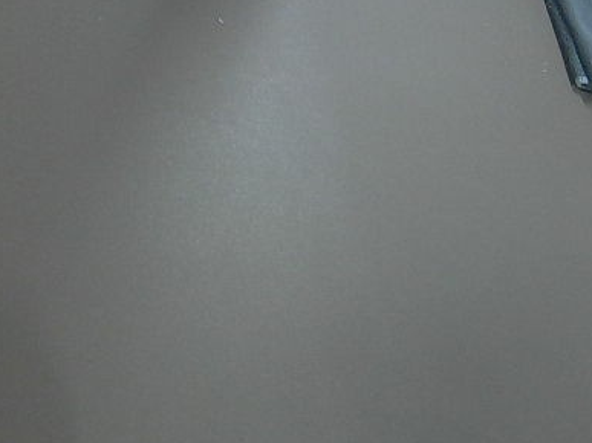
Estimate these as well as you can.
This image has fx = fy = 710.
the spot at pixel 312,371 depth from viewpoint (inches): 14.5
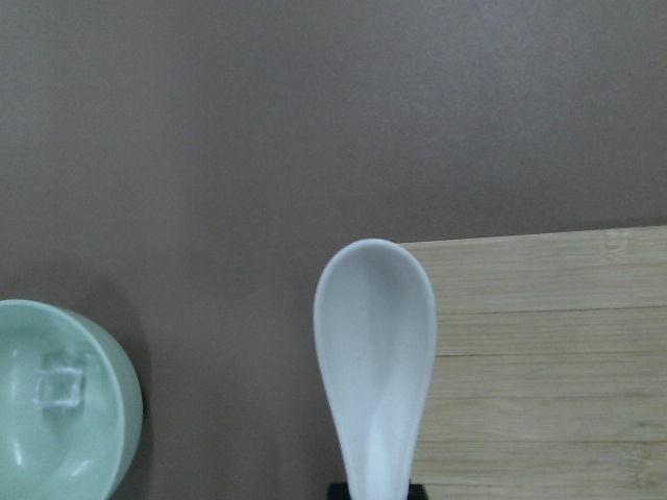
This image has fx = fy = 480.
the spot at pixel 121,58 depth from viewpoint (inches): 13.1
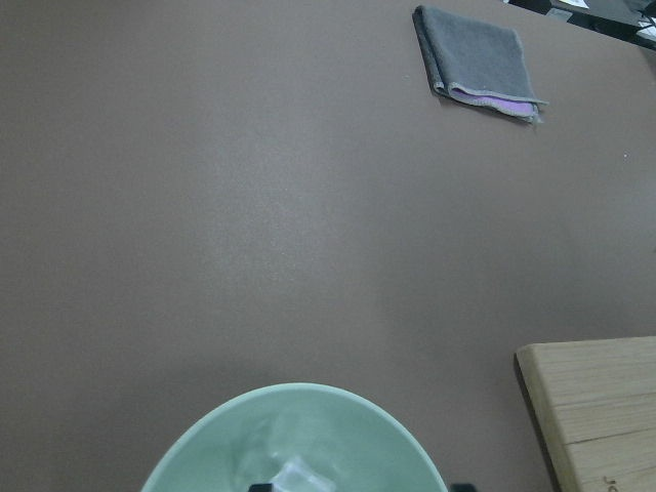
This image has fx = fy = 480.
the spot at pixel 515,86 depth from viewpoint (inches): 18.9
